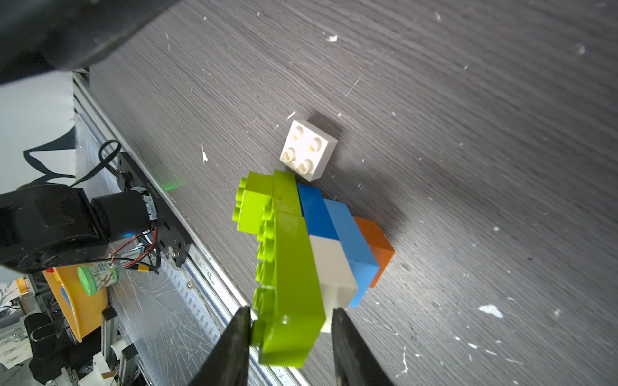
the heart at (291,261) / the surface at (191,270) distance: 30.0 centimetres.
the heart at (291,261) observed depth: 9.2 centimetres.
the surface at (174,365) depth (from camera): 46.2 centimetres.
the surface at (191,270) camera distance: 33.0 centimetres.
